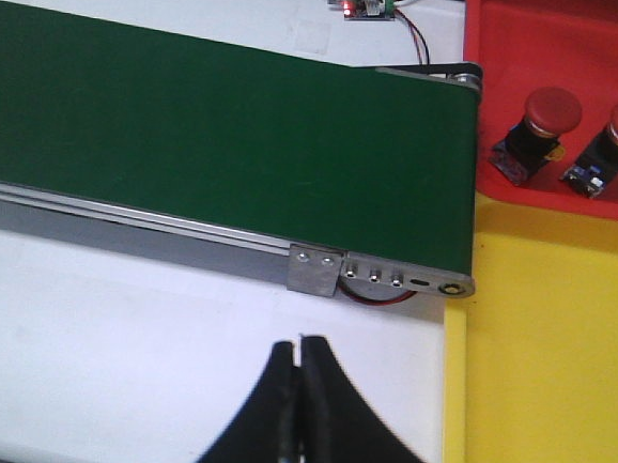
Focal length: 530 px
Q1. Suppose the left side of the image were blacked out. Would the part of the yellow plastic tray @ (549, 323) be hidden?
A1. no

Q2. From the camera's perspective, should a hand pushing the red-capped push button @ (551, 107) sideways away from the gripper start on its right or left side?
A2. left

